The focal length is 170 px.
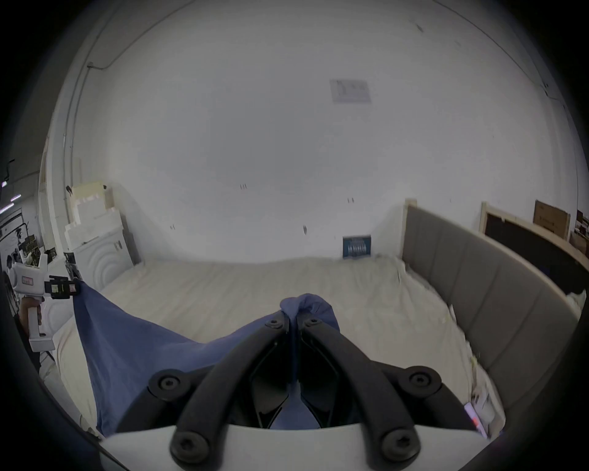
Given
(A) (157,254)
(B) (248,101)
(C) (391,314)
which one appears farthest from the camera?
(A) (157,254)

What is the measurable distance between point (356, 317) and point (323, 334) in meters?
0.56

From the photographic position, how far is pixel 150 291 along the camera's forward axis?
2.426 ft

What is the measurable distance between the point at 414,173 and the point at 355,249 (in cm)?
60.4

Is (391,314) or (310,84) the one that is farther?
(310,84)

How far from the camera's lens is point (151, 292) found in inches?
28.71

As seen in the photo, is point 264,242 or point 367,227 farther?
point 264,242

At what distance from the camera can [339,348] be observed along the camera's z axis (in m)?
0.06

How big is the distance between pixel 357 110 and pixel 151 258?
1.94 metres

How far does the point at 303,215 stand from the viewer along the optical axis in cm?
99.3

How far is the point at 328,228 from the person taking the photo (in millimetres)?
1003

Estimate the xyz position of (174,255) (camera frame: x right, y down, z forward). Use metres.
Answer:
(-0.972, 0.159, 1.188)

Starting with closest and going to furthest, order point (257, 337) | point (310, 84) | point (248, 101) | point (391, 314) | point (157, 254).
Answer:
1. point (257, 337)
2. point (391, 314)
3. point (310, 84)
4. point (248, 101)
5. point (157, 254)

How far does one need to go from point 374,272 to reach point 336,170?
57.0 centimetres

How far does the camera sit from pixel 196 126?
2.811 ft

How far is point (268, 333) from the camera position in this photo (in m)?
0.08

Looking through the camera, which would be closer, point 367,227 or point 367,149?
point 367,149

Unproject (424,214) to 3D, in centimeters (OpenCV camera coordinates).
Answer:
(59.9, -10.1, 65.9)

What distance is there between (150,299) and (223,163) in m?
0.88

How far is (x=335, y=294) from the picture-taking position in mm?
685

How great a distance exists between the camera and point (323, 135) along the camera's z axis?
836mm

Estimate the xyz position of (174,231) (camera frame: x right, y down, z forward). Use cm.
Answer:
(-91.1, -3.0, 111.8)

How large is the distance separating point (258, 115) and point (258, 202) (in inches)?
20.33
